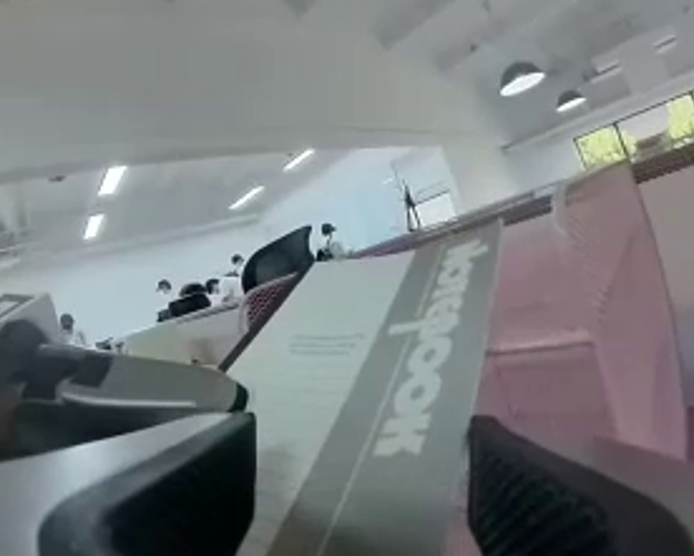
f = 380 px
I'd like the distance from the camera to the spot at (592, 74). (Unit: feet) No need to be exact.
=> 15
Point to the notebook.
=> (370, 408)
